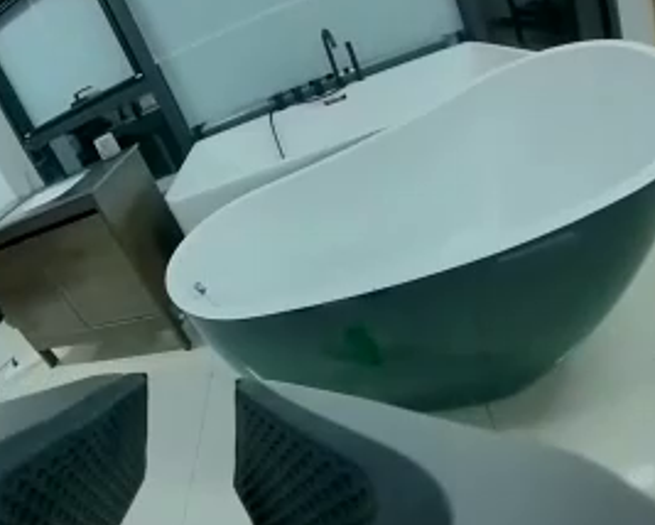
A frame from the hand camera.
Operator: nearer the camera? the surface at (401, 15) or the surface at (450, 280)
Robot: surface at (450, 280)
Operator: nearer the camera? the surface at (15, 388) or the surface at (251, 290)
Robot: surface at (251, 290)
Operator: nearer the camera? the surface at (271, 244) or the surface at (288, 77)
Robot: surface at (271, 244)
